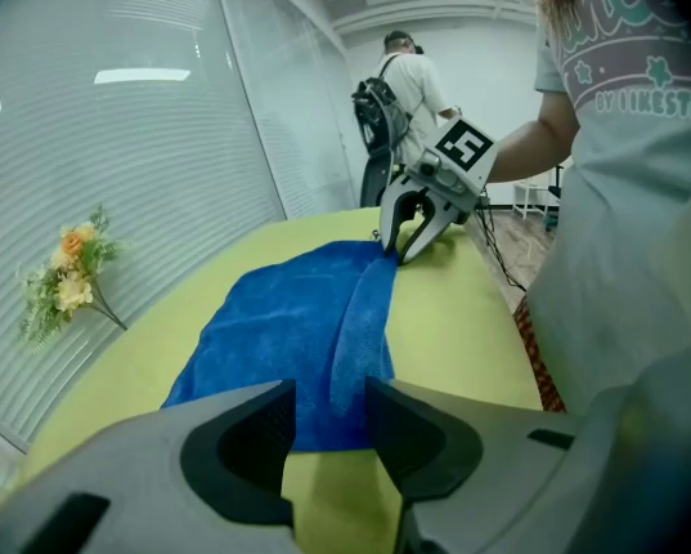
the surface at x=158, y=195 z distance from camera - 33.0 cm.
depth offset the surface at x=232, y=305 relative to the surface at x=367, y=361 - 8.1 cm.
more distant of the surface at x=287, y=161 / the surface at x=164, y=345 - The surface at x=287, y=161.
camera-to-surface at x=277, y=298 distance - 21.7 cm.
